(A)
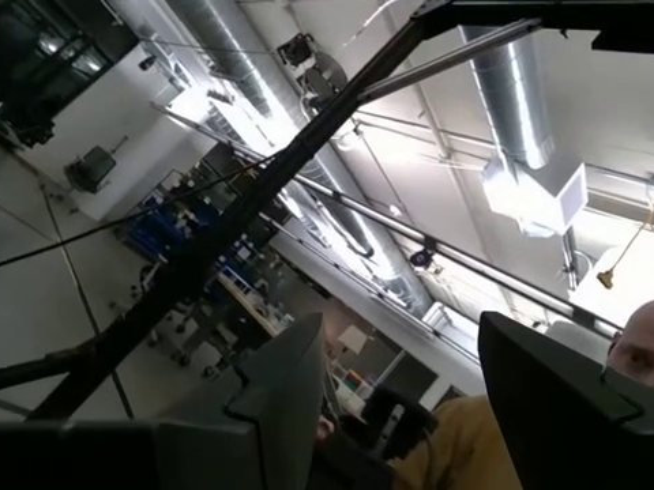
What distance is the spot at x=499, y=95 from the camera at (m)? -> 2.19 metres
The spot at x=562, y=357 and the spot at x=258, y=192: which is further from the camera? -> the spot at x=258, y=192
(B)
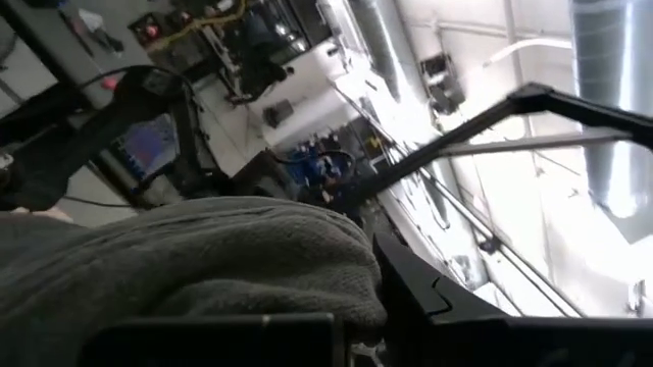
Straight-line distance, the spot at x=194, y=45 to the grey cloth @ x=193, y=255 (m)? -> 4.42 metres
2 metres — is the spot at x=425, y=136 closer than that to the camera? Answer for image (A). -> no
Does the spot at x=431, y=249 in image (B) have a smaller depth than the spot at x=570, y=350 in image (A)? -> no
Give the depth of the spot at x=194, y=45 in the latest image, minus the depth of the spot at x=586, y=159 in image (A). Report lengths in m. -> 1.15 metres
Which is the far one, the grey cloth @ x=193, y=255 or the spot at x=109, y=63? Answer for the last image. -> the spot at x=109, y=63
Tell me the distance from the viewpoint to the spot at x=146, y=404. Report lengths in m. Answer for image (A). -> 3.48 metres
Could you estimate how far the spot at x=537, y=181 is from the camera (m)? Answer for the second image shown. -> 3.21 metres
